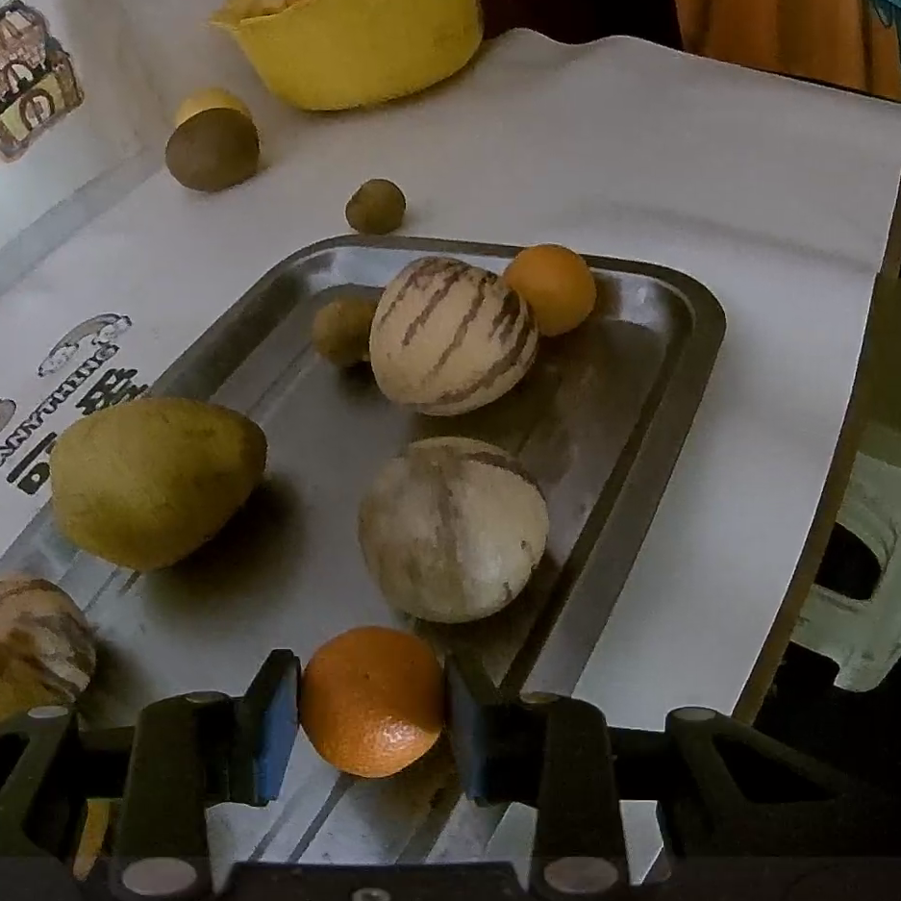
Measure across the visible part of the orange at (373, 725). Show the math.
Real size: about 3.0 cm
Edge pixels: (370, 626), (376, 779)
Size in the image = sqrt((376 - 370)^2 + (779 - 626)^2) = 153 px
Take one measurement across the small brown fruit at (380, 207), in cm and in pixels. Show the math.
Real size: about 2.9 cm
Edge pixels: (345, 207), (405, 207)
Size in the image = 405 - 345 = 60 px
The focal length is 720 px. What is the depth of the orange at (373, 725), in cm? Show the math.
Distance = focal length * real size / size in the image = 720 * 3.0 / 153 = 14.1 cm
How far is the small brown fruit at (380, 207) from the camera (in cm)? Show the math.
Distance = focal length * real size / size in the image = 720 * 2.9 / 60 = 34.8 cm
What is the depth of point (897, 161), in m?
0.270
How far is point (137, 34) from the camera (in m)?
0.430
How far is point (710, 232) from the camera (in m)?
0.268
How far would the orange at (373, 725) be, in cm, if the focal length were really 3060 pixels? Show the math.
Distance = focal length * real size / size in the image = 3060 * 3.0 / 153 = 60.0 cm
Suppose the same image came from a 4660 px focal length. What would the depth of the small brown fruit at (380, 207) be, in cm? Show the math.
Distance = focal length * real size / size in the image = 4660 * 2.9 / 60 = 225.2 cm
